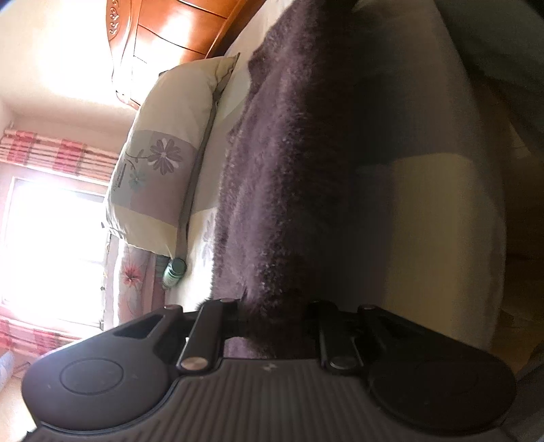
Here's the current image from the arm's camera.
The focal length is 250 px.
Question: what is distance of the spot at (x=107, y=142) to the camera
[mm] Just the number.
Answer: 2054

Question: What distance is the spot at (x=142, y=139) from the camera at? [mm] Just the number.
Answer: 647

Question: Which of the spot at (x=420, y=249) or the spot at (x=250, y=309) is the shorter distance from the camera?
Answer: spot at (x=250, y=309)

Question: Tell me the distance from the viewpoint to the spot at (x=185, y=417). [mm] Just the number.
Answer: 41

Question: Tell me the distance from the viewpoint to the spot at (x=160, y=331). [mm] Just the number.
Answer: 76

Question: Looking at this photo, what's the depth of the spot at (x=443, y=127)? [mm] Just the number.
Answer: 117

